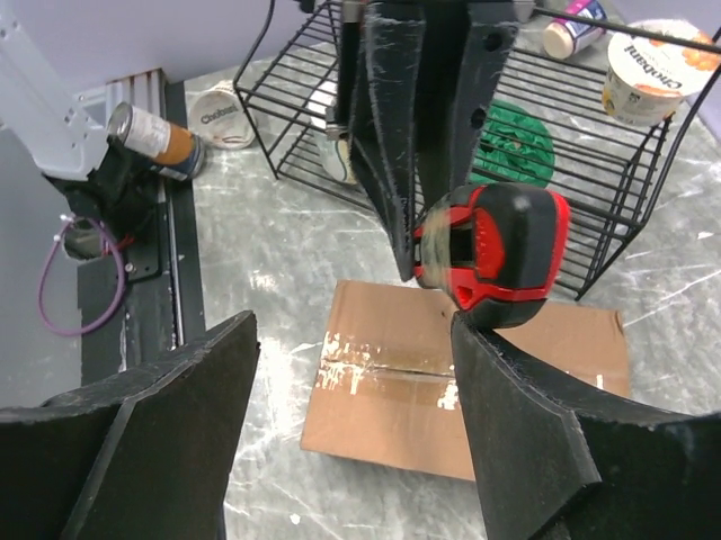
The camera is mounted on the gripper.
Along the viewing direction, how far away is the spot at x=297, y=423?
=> About 19.1 in
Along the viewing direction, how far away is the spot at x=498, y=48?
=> About 7.0 in
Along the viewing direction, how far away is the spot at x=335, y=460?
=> About 18.4 in
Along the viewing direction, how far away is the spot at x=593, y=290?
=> About 20.2 in
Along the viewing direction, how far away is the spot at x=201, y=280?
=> About 22.7 in
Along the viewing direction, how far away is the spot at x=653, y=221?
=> About 21.4 in
